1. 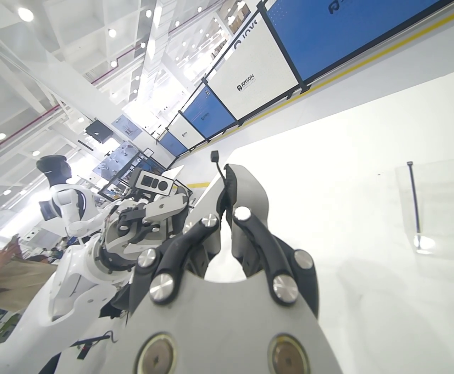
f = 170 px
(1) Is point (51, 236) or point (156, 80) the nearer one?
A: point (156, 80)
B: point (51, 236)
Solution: B
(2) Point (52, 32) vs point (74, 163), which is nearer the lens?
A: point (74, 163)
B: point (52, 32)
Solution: B
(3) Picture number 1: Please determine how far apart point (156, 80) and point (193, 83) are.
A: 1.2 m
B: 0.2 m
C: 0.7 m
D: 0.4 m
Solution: A
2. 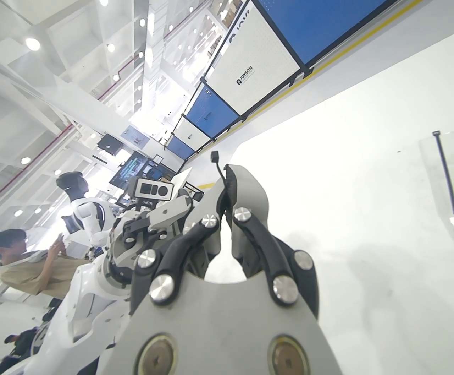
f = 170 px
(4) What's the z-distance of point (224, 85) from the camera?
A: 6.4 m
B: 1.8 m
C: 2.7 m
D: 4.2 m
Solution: C
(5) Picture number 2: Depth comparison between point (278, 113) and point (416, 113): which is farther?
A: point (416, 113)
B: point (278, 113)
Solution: B
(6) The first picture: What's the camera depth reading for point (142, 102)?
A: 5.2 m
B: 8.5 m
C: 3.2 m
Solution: A
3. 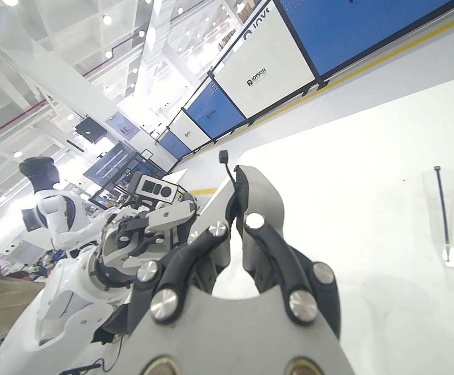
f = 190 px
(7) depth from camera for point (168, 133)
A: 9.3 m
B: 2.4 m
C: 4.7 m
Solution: C
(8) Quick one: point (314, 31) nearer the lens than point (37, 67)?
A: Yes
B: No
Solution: A
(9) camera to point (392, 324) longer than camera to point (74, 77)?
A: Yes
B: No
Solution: B
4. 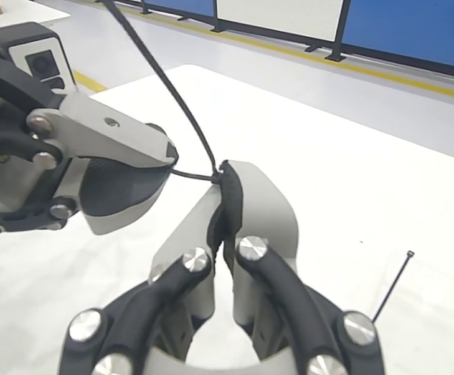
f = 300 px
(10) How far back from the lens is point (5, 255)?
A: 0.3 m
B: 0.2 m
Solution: A
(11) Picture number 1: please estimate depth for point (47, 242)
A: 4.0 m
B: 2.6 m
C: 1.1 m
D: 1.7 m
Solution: A
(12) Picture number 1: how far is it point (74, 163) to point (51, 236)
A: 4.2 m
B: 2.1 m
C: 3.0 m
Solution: B
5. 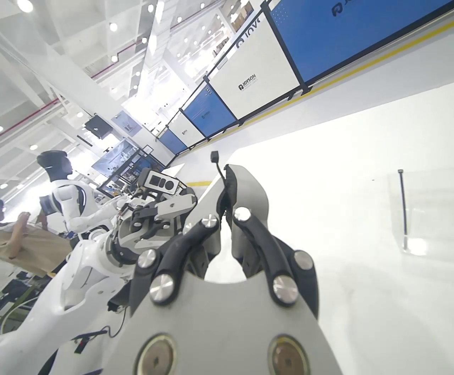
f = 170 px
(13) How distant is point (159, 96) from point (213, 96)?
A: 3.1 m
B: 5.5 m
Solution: A
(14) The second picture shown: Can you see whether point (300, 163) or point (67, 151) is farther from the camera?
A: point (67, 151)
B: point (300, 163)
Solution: A
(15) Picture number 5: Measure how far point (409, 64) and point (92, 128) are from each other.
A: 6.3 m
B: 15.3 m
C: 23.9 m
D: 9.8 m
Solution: A
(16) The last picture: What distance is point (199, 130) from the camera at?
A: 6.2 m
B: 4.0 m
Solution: B
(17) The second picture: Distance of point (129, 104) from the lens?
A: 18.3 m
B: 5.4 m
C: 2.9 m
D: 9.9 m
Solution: B
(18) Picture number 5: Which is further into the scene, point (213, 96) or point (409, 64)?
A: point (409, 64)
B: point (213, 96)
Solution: B
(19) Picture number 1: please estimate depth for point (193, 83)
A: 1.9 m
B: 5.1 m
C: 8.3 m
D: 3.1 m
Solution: B
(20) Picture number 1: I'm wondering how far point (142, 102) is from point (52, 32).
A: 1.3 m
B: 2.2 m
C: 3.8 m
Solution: B
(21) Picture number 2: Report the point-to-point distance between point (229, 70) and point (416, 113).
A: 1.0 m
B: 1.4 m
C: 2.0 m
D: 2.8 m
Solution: D
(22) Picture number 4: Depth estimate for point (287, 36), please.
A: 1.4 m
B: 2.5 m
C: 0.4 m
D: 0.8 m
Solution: B
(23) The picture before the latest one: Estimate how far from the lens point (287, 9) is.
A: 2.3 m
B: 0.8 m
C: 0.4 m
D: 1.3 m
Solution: A
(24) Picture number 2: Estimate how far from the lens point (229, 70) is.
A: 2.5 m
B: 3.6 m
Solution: A
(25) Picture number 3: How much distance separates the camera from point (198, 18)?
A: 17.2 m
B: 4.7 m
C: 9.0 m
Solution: B
